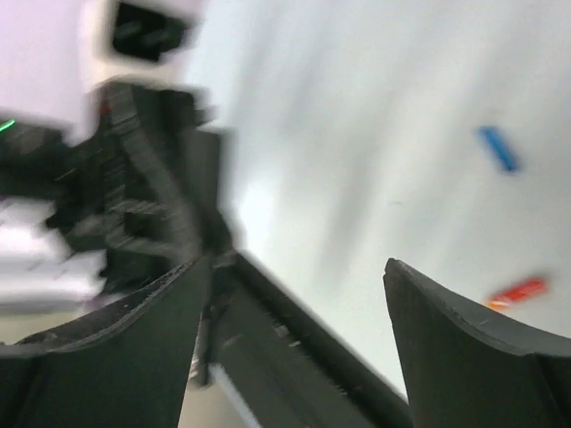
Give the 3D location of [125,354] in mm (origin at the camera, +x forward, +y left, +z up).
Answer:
(83, 35, -31)

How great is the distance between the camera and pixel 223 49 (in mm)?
609

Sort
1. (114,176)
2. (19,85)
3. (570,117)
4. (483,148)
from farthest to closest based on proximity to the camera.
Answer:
(19,85), (483,148), (570,117), (114,176)

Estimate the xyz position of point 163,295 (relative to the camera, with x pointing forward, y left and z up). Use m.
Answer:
(0.106, 0.034, -0.023)

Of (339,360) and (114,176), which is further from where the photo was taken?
(339,360)

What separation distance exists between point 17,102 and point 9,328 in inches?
15.71

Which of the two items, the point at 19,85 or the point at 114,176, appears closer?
the point at 114,176

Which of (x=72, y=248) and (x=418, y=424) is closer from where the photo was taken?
(x=418, y=424)

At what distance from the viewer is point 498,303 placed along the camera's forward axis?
268 mm

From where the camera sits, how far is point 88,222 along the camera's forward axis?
238 millimetres

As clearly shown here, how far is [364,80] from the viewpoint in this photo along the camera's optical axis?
1.277 ft

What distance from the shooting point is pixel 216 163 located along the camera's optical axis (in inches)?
7.35

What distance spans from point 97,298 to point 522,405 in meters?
0.483

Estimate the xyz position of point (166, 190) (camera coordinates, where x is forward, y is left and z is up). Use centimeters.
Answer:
(19.9, 6.1, 1.2)

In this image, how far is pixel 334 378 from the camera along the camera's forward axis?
378 millimetres

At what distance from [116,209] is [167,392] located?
15.0cm

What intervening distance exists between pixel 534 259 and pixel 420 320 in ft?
0.671

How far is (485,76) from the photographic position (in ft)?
0.978

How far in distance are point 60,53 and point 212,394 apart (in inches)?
23.22

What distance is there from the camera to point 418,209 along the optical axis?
329 millimetres

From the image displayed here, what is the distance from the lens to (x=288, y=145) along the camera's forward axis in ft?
1.529

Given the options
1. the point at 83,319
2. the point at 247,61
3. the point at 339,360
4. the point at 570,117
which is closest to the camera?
the point at 83,319

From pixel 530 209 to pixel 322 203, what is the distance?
0.201 metres
